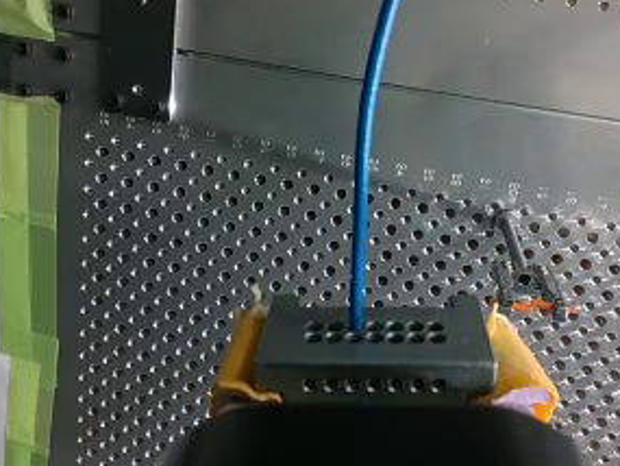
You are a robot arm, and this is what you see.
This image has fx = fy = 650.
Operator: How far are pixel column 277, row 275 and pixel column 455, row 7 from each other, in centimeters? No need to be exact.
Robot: The actual distance between pixel column 277, row 275 and pixel column 455, row 7 is close to 23 cm.
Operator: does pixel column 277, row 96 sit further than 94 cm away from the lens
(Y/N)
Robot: N
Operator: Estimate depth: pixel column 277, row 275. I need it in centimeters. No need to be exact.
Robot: Seen from the camera, pixel column 277, row 275 lies at a depth of 50 cm.
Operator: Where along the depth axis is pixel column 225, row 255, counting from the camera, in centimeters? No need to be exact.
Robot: The range from the camera to pixel column 225, row 255 is 50 cm.
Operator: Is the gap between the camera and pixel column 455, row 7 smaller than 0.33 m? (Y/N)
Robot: N
